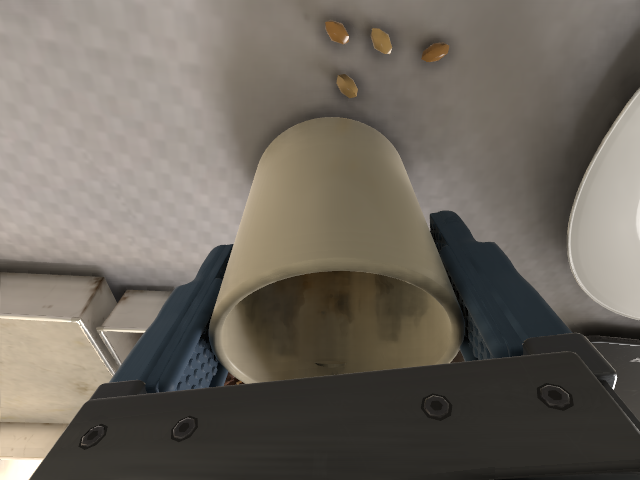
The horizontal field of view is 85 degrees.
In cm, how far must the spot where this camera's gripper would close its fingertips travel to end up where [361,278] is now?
2.9

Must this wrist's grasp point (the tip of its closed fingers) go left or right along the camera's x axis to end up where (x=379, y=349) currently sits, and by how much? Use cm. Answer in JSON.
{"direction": "right", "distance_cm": 1.9}

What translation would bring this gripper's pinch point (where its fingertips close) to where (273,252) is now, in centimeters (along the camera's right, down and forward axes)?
(-1.9, -0.4, -5.9)

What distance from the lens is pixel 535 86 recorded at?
163 mm

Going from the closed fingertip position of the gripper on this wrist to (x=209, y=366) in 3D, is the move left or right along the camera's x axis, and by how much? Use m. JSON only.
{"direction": "left", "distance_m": 0.042}

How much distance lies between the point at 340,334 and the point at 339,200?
0.07 meters

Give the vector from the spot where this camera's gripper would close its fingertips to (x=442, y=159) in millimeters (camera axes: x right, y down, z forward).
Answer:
(60, -50, 35)

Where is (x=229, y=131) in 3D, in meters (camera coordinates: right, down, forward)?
(-0.046, -0.055, 0.178)

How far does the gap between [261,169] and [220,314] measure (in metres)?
0.07

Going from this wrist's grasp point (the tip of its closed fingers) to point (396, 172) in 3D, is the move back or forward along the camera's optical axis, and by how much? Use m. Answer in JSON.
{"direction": "back", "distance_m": 0.019}

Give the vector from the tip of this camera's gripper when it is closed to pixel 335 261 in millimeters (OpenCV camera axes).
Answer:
(-2, -2, -68)

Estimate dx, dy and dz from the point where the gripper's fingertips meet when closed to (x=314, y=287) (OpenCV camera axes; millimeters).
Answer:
(-9, 16, 22)

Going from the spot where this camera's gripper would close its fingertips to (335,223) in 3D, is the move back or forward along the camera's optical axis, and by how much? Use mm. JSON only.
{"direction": "back", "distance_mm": 57}

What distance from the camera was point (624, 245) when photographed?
0.20m

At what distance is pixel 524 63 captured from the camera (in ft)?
0.51

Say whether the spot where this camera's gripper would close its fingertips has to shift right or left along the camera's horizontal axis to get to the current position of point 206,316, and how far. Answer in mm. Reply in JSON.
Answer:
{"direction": "left", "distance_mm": 42}

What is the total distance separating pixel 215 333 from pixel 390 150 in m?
0.10

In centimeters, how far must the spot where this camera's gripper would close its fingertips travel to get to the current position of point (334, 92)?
7.7

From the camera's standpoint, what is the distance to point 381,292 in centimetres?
16.2

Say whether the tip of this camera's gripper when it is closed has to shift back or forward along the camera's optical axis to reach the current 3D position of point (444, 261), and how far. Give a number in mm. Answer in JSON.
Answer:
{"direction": "back", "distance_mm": 40}
